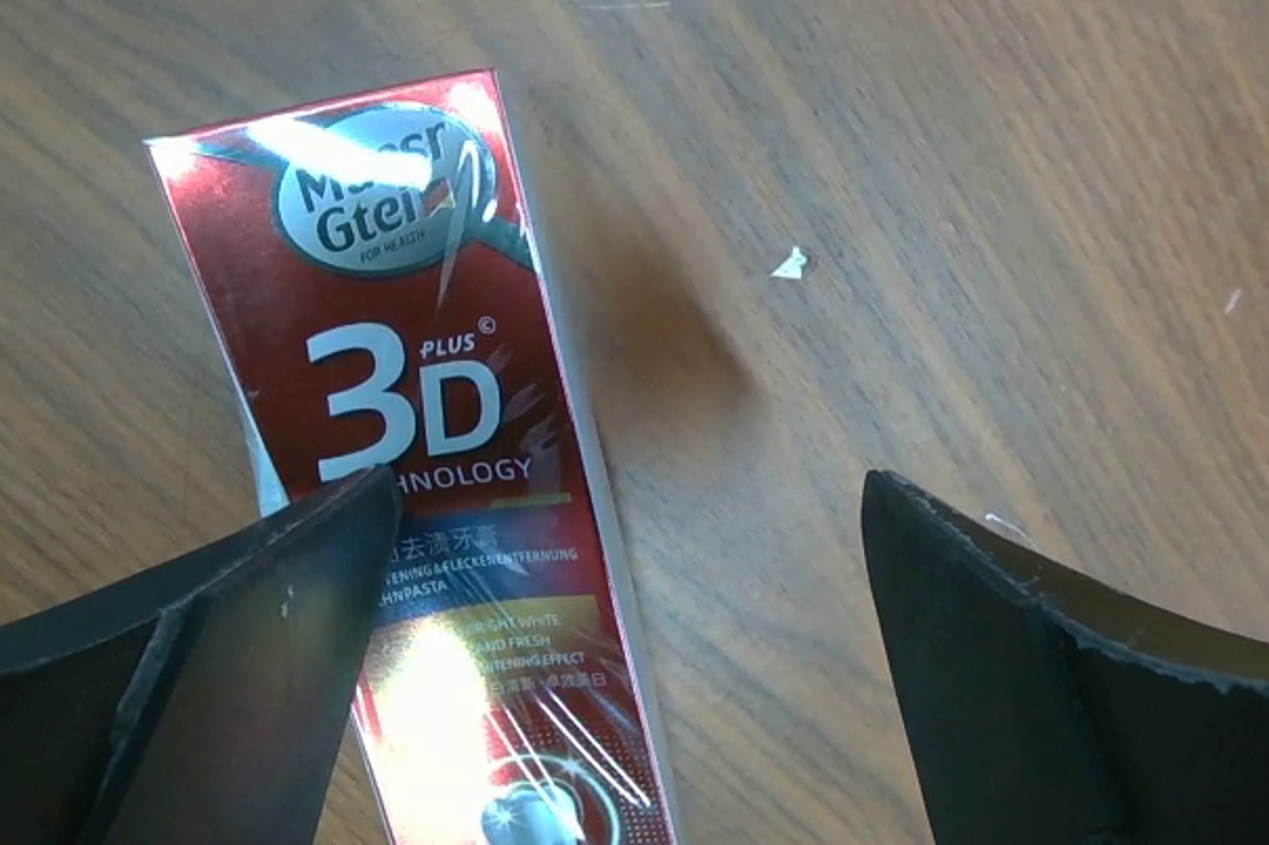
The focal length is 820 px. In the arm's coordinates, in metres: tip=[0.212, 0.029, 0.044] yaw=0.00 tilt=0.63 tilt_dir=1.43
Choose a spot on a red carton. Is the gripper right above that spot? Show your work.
Red carton: pixel (361, 240)
Going straight down, the gripper lands at: (616, 429)
Offset right in the image ≈ -0.042 m
Offset up in the image ≈ 0.046 m
Image right, in the arm's axes = (cos(yaw), sin(yaw)) = (cos(0.00), sin(0.00)) = (1.000, 0.000)
Image up, in the arm's axes = (-sin(yaw), cos(yaw)) = (0.000, 1.000)
Move = offset right × image right + offset up × image up = -0.042 × (1.000, 0.000) + 0.046 × (0.000, 1.000) = (-0.042, 0.046) m
New position = tip + move = (0.212, 0.029) + (-0.042, 0.046) = (0.170, 0.075) m
Length of the move = √((-0.042)² + 0.046²) = 0.062 m
Lined up (within 0.02 m)? 0.062 ≥ 0.02, so no
